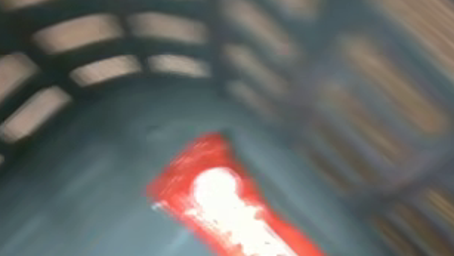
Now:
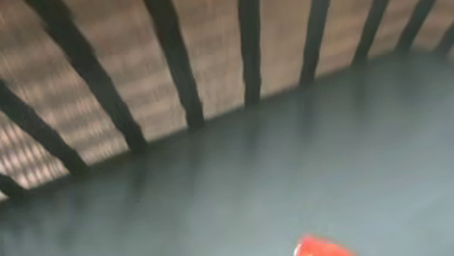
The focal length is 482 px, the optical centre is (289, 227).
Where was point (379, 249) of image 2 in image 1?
out of view
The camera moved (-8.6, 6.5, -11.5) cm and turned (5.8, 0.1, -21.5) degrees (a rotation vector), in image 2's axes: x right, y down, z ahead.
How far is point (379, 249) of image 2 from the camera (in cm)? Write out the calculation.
Same point in image 1: out of view, so can't triangulate
Estimated depth ≈ 29.3 cm
